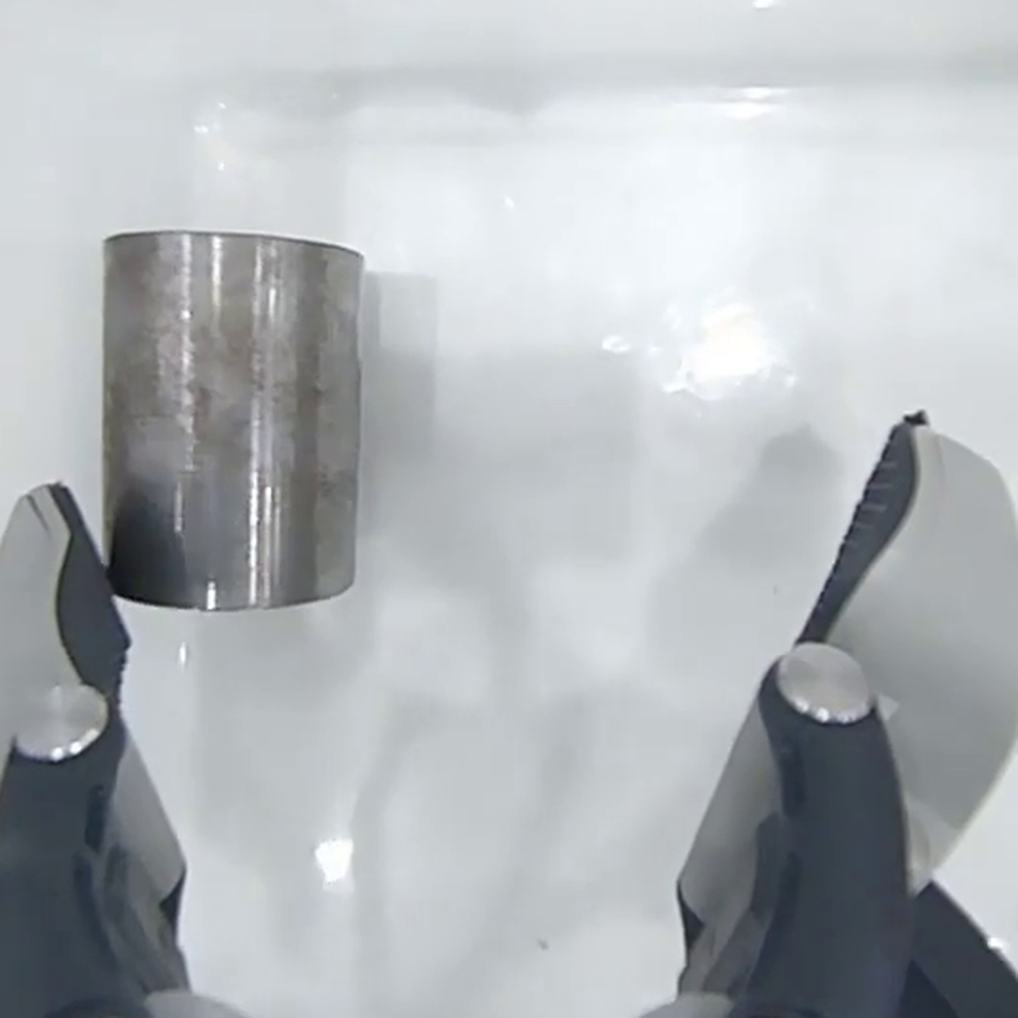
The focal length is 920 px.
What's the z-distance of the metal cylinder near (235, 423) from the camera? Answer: 12.1 centimeters
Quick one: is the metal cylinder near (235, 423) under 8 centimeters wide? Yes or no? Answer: Yes
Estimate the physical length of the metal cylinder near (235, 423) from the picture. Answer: 5.0 centimeters
